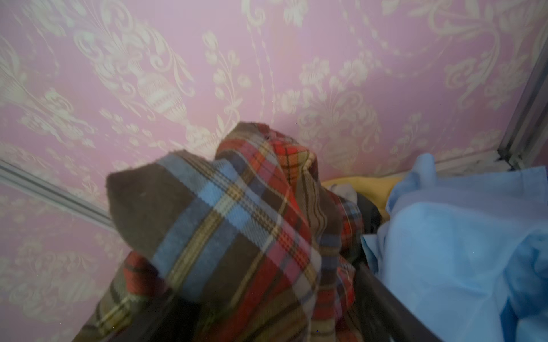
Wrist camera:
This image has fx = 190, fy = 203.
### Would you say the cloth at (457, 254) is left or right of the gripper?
right

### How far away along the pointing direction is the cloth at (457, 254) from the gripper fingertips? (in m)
0.080

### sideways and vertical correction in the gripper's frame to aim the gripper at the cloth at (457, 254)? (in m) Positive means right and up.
0.197, -0.084

